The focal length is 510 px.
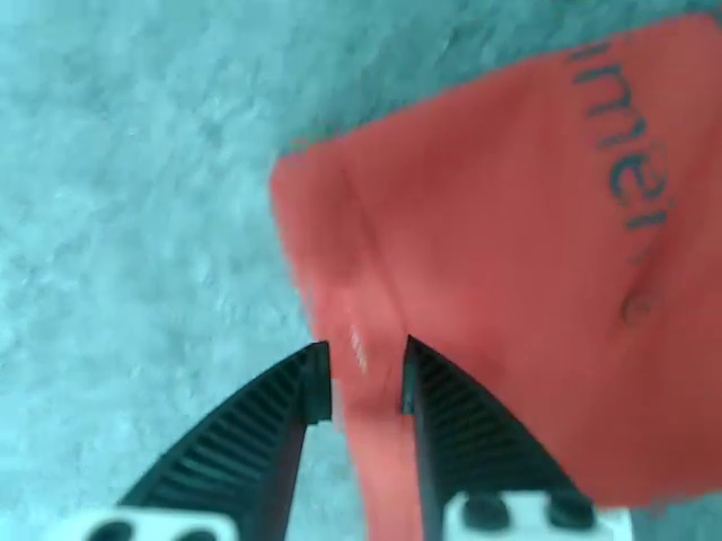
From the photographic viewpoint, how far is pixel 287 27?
0.134 metres

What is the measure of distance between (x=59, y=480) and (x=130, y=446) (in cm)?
3.1

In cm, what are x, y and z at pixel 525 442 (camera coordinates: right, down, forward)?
(3.0, 3.0, 9.1)

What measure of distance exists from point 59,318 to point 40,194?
0.039 m

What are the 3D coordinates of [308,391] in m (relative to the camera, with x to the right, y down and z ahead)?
(-0.012, 0.027, 0.116)

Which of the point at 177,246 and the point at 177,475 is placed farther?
the point at 177,246

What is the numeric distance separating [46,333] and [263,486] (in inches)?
4.45

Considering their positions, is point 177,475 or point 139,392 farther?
point 139,392

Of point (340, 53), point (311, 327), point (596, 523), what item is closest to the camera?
point (596, 523)

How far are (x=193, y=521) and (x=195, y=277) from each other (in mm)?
92

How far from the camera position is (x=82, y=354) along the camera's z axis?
162 mm

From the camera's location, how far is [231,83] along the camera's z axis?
13.9 cm

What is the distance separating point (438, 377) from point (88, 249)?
0.109 meters

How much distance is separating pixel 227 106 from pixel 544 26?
3.42 inches

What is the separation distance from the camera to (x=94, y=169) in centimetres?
14.5

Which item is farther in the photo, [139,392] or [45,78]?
[139,392]

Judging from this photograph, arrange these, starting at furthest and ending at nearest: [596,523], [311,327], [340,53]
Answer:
1. [311,327]
2. [340,53]
3. [596,523]

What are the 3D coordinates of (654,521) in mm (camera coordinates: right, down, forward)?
(104, 88, 180)

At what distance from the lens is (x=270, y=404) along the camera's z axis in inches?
4.15

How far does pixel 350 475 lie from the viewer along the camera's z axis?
174 mm

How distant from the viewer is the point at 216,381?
164 mm

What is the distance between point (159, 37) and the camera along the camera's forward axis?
5.32 inches

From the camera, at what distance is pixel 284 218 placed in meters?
0.148
